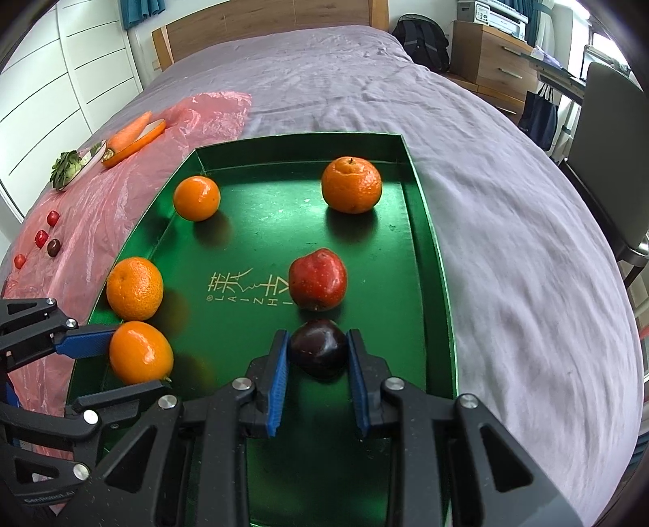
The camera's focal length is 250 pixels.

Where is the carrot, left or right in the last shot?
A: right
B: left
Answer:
B
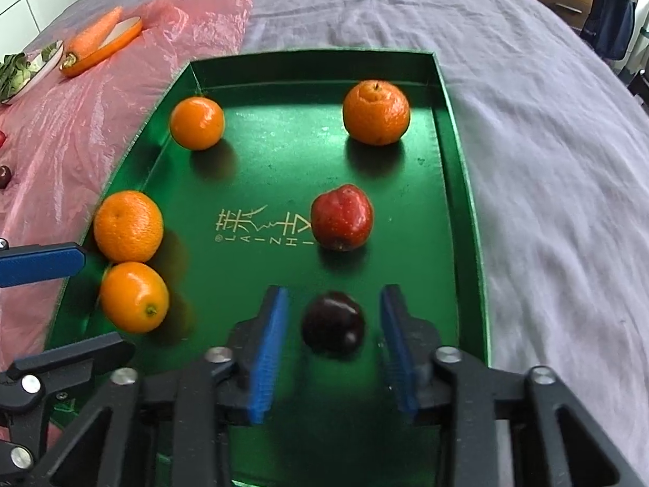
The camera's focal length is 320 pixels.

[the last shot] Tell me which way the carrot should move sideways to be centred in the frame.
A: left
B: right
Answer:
B
